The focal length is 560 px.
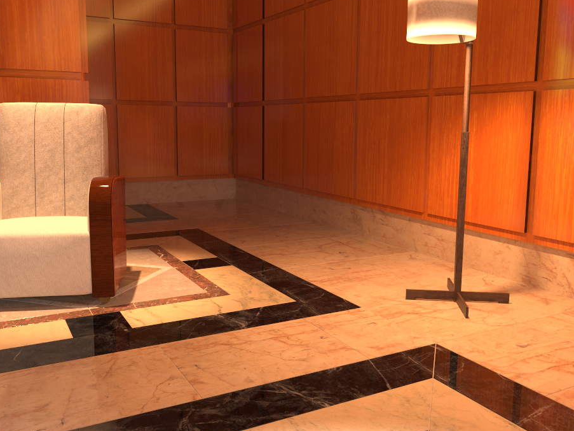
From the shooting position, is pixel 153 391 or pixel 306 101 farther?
pixel 306 101

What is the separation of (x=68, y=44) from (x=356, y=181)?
7.30 feet

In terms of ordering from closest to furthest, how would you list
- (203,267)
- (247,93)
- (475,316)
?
(475,316)
(203,267)
(247,93)

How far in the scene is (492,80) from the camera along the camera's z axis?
10.3 feet

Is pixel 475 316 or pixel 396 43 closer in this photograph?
pixel 475 316

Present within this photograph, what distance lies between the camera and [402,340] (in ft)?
7.50

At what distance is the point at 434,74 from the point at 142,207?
11.3 ft

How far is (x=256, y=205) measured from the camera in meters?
6.03

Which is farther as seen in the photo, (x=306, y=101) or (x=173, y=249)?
(x=306, y=101)

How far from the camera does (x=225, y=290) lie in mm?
2951

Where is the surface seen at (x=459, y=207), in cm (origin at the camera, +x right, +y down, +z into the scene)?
(83, -4, 271)

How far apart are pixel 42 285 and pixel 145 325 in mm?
583

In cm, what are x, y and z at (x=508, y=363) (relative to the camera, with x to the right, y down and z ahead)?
(81, 54, 208)

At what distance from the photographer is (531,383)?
75.5 inches

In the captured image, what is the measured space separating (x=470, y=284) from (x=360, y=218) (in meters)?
1.43

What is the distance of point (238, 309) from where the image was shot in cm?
265

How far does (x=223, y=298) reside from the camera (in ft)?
9.23

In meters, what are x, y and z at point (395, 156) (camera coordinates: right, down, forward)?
(0.75, -0.41, 3.92)

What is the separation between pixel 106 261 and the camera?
2671 mm

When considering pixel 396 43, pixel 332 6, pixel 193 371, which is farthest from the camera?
pixel 332 6

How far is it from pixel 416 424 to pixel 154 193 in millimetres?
4869

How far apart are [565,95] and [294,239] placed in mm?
2157

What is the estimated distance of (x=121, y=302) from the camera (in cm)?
275
